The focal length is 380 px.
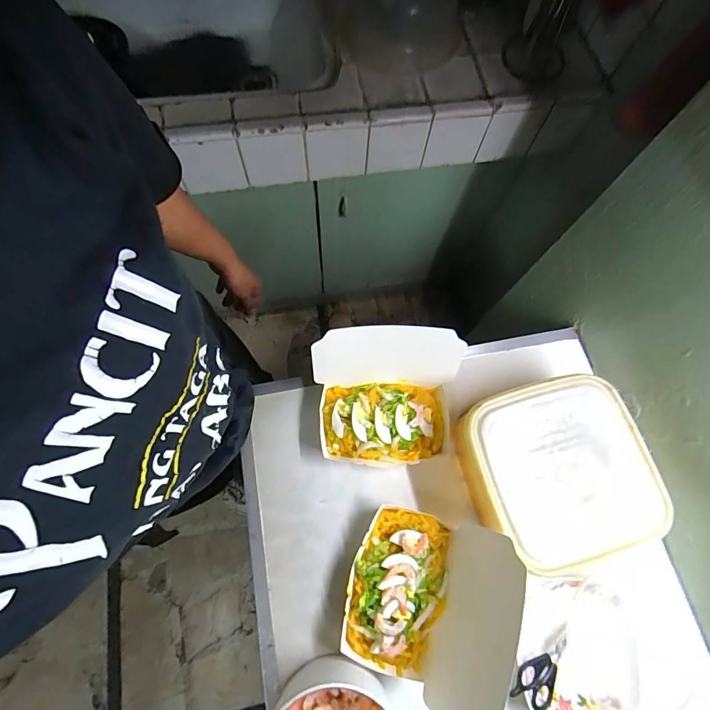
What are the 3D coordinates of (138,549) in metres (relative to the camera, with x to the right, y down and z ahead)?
(-0.640, 0.574, 1.127)

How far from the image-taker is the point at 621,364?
1.836ft

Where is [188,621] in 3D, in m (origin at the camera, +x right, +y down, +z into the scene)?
(-0.476, 0.761, 1.091)

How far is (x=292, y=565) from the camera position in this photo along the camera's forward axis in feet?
1.69

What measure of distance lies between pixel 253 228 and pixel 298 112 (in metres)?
0.46

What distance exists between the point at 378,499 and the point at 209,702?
984mm

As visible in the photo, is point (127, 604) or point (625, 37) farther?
point (127, 604)

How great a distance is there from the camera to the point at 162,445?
27.0cm

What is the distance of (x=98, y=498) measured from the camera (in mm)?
226

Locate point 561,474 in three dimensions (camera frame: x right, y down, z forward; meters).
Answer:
(0.255, 0.147, 0.469)

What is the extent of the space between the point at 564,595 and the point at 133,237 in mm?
624

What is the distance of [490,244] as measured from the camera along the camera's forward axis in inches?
42.40

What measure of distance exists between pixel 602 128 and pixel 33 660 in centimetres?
184.6

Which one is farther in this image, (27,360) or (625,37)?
(625,37)

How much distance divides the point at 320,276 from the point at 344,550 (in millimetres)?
902

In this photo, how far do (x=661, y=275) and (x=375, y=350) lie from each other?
368 mm

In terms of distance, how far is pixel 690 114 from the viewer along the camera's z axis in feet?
1.29

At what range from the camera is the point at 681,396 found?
1.566ft

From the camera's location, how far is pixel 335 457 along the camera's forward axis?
1.774 ft

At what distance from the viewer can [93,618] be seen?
107.7 cm

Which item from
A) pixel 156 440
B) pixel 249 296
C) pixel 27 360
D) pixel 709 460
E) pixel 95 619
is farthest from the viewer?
pixel 95 619

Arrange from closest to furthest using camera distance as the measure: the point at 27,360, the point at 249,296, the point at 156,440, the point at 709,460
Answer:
the point at 27,360, the point at 156,440, the point at 709,460, the point at 249,296

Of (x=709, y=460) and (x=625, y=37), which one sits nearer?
(x=709, y=460)
